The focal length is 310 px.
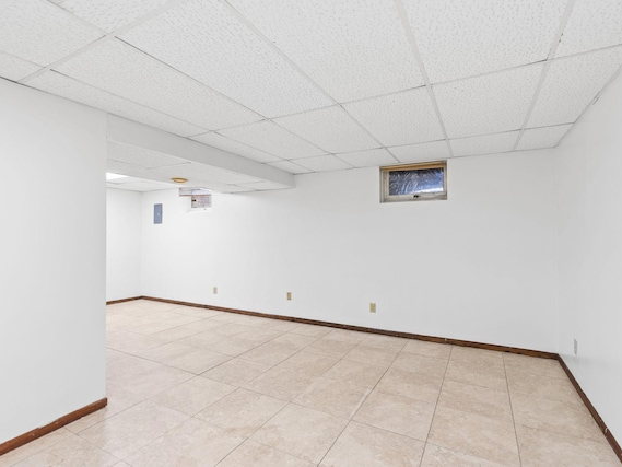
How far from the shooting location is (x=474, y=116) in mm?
2566

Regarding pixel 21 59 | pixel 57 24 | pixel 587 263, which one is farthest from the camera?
pixel 587 263

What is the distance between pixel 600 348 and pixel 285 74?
2841 millimetres

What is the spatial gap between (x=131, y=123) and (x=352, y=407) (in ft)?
9.88

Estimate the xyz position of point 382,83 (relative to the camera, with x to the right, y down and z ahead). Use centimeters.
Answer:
(47, -99, 203)

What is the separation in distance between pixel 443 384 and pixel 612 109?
2467mm

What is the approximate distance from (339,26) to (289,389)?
274 cm

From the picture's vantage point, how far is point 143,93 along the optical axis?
7.10ft

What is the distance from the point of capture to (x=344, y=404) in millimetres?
2521

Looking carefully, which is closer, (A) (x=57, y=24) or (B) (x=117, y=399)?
(A) (x=57, y=24)

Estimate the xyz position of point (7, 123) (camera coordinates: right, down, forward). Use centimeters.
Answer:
(-192, -70, 197)

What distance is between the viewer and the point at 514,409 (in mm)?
2411

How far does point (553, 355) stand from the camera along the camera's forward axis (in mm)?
3366

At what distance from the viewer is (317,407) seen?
2.47 m

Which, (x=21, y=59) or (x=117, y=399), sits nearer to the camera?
(x=21, y=59)

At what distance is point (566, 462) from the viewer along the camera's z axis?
72.1 inches

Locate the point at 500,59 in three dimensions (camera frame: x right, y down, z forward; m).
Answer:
(1.07, -0.99, 1.74)

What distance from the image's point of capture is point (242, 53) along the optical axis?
5.53 ft

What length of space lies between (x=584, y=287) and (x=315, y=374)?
246 cm

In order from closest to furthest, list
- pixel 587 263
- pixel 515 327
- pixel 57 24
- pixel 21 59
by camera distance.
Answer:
1. pixel 57 24
2. pixel 21 59
3. pixel 587 263
4. pixel 515 327

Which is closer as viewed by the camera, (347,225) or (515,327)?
(515,327)

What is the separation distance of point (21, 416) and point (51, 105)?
209 centimetres

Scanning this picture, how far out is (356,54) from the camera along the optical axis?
1.69 meters
